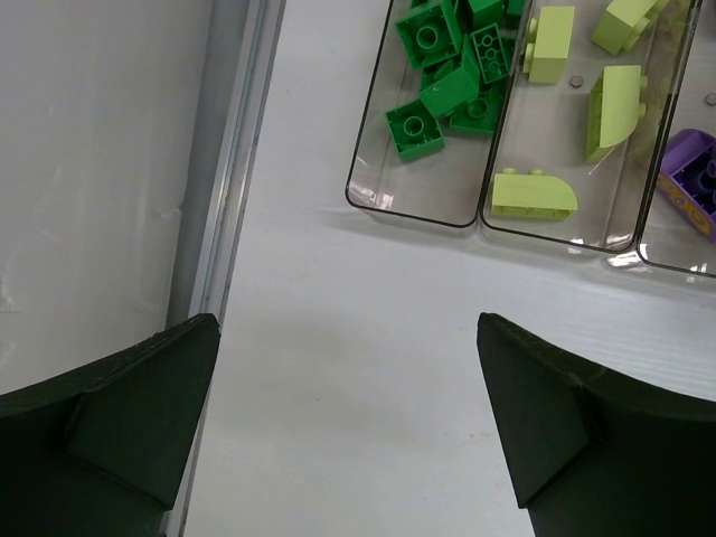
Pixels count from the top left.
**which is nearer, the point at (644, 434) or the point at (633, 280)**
the point at (644, 434)

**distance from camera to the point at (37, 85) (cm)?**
26.4 cm

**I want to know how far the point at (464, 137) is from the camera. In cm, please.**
29.9 cm

